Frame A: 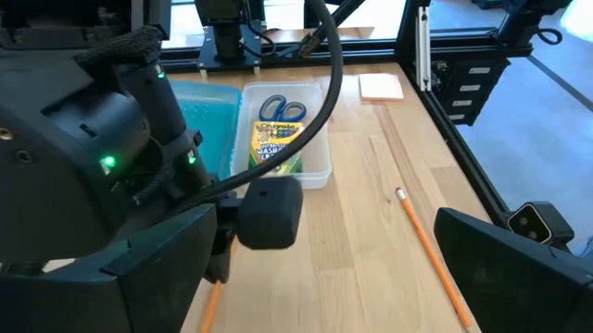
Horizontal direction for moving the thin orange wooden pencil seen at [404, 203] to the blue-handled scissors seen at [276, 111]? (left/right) left
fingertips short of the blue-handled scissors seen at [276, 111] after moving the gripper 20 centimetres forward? yes
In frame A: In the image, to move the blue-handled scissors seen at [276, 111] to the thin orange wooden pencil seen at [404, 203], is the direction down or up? down
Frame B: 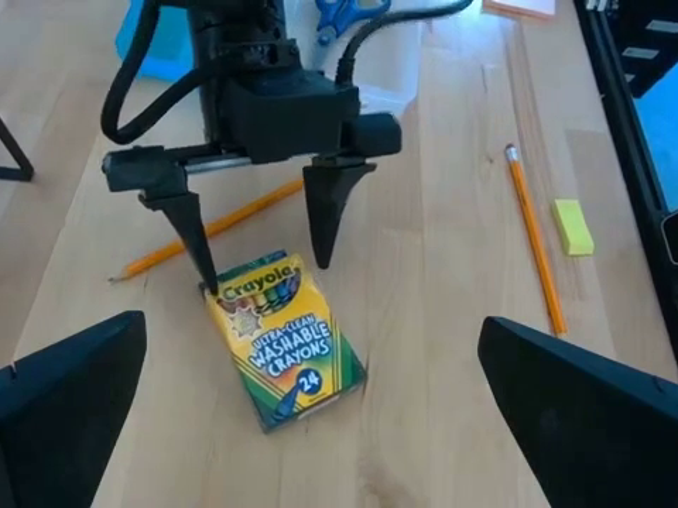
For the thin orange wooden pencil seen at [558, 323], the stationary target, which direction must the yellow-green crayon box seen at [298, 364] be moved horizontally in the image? right
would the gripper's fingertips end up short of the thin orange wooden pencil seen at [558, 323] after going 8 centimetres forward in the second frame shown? yes
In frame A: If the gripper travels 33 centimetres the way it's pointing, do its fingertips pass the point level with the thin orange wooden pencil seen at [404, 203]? yes
